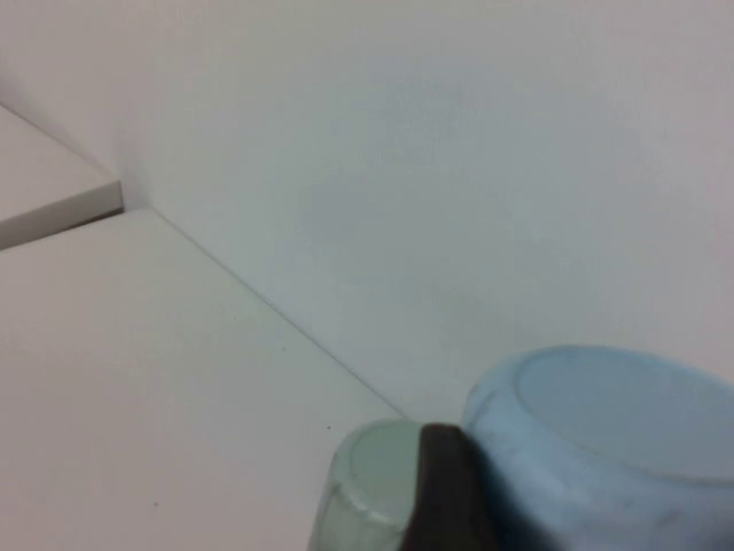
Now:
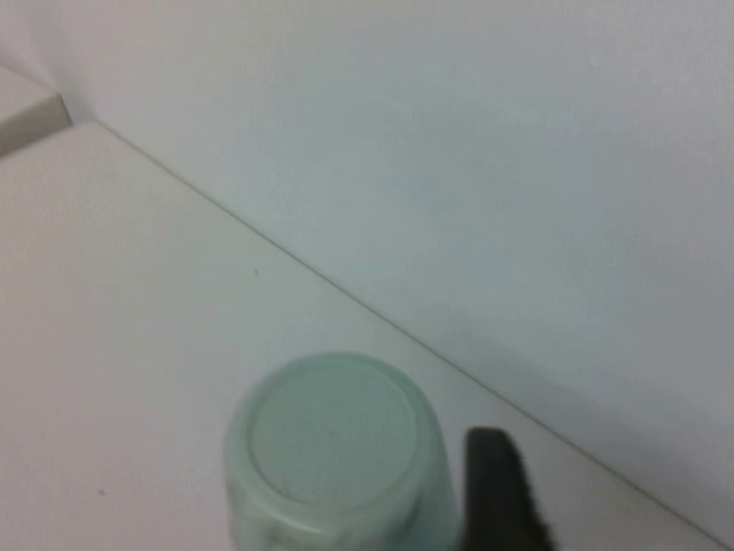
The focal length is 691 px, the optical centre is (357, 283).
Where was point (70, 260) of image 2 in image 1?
[130, 322]
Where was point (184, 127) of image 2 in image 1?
[235, 229]
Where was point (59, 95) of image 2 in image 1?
[119, 183]
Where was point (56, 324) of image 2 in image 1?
[121, 374]
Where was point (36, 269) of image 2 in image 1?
[102, 327]
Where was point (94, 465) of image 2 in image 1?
[156, 488]
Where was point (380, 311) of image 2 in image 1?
[378, 393]
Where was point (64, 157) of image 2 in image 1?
[121, 235]
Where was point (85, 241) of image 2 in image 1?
[142, 309]
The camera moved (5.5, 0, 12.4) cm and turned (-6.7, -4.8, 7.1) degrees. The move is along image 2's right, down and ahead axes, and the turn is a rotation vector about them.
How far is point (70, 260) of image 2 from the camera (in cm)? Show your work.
In image 1: (130, 322)
Lens distortion: small
Without the rotation = (130, 322) rotated by (6.7, 4.8, -7.1) degrees = (194, 265)
Parallax in x = 194 - 70 = 124 px
Pixels from centre = 194 - 357 = -163 px
Depth = (focal length · move right - pixels from centre · move ahead) / parallax = (691 · 5.5 - (-163) · 12.4) / 124 = (3800.5 - (-2021.2)) / 124 = 5821.7 / 124 = 46.9 cm
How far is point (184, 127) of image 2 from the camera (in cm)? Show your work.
In image 1: (235, 229)
Lens distortion: small
Without the rotation = (235, 229) rotated by (6.7, 4.8, -7.1) degrees = (282, 160)
Parallax in x = 282 - 184 = 98 px
Pixels from centre = 282 - 357 = -75 px
Depth = (focal length · move right - pixels from centre · move ahead) / parallax = (691 · 5.5 - (-75) · 12.4) / 98 = (3800.5 - (-930)) / 98 = 4730.5 / 98 = 48.3 cm
